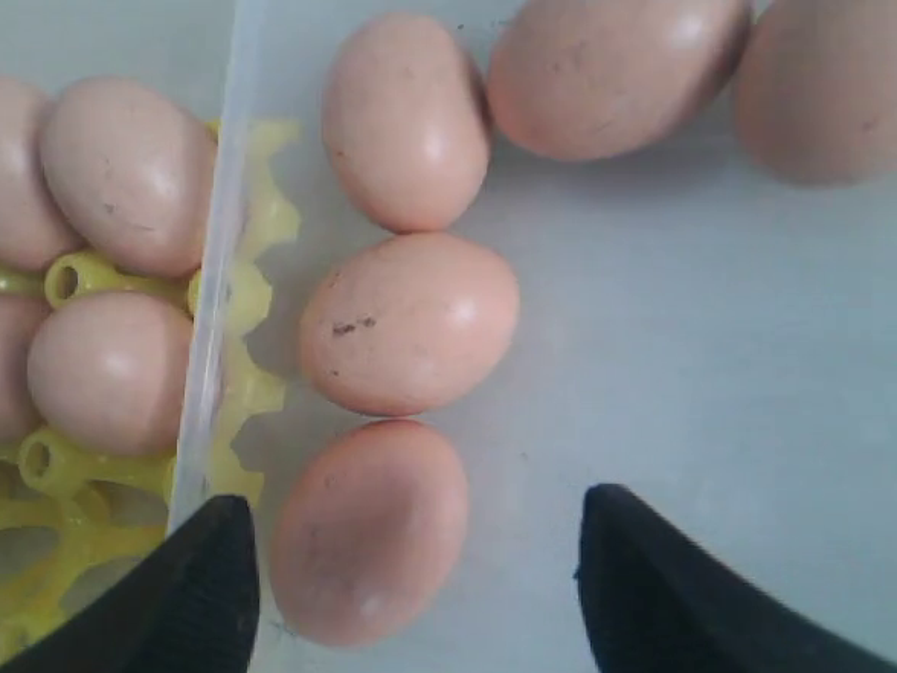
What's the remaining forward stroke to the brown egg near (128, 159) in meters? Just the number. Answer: 0.082
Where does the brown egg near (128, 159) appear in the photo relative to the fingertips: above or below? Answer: above
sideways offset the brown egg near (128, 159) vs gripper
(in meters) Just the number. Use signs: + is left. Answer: 0.066
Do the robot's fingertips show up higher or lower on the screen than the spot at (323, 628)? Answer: higher
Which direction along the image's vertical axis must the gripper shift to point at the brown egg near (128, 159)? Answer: up
